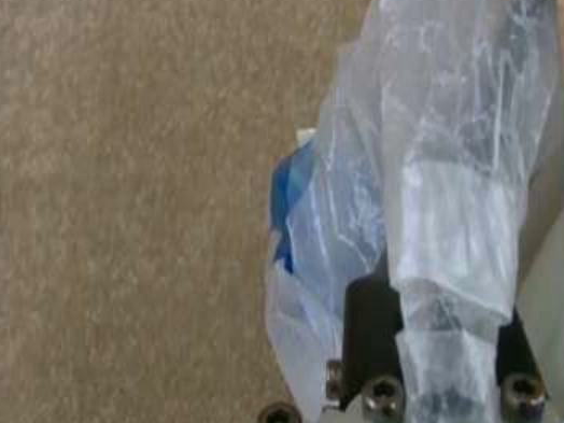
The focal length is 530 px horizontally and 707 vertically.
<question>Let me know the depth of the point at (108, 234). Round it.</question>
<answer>approximately 38 centimetres</answer>
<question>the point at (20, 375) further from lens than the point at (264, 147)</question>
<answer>no</answer>
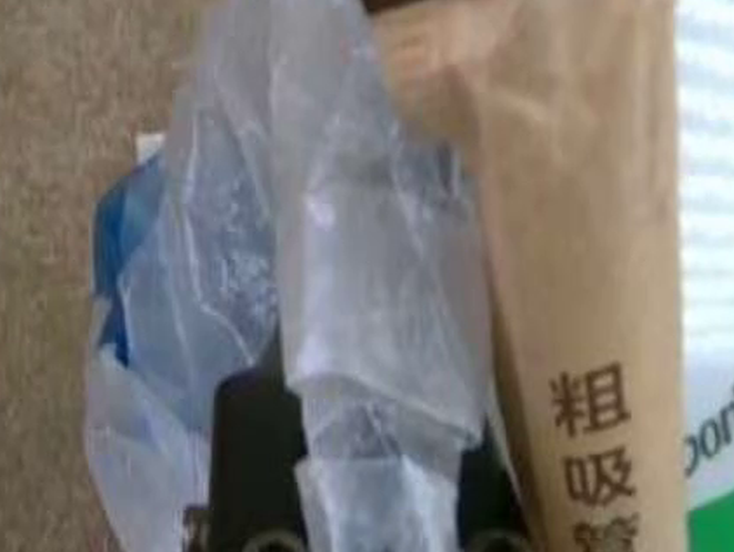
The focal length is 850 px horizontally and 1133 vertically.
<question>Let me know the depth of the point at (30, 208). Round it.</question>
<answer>approximately 39 centimetres</answer>
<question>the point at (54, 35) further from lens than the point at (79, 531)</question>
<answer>yes</answer>
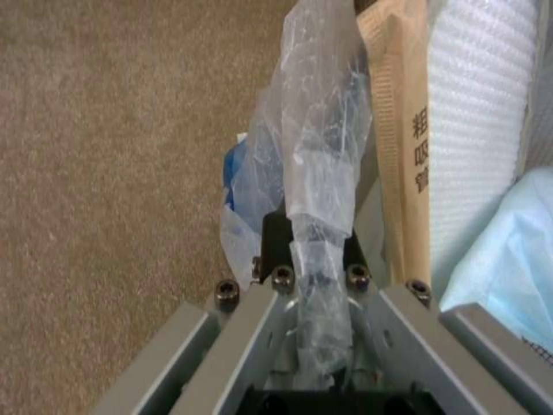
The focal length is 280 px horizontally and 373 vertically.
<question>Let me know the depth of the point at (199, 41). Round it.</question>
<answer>approximately 45 centimetres</answer>
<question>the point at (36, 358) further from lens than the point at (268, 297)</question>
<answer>yes</answer>
